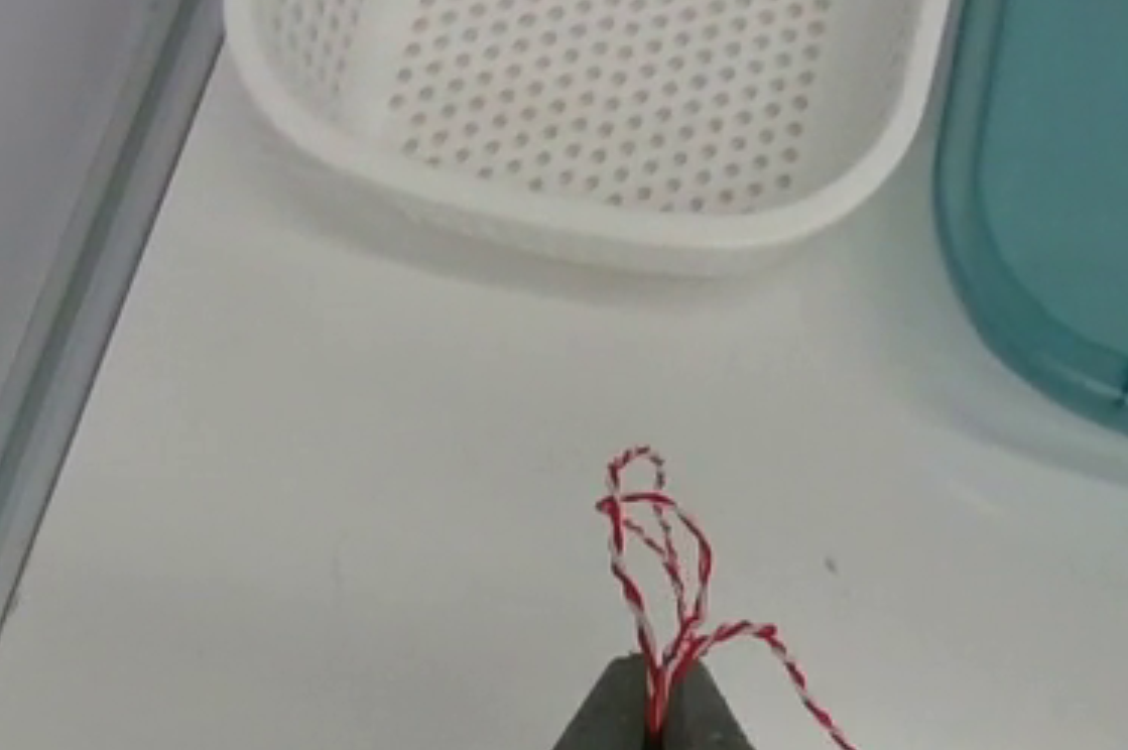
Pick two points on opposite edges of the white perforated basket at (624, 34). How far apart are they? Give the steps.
Physical size ≈ 23.6 cm
Edges: (228, 37), (938, 37)
Size in the image = 938 - 228 = 710 px
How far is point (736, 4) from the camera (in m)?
0.489
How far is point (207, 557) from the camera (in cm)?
44.1
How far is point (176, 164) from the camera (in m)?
0.476
